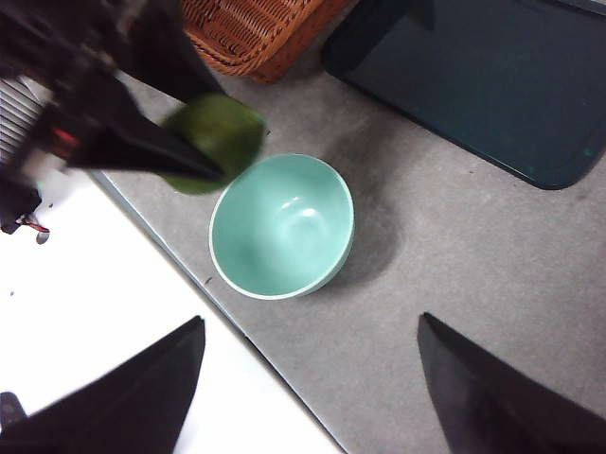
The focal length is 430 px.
the point at (169, 19) depth from viewpoint (inches) = 8.7
the point at (222, 382) distance from lens (inches) = 14.2
the point at (68, 279) distance to camera (inches) = 17.9
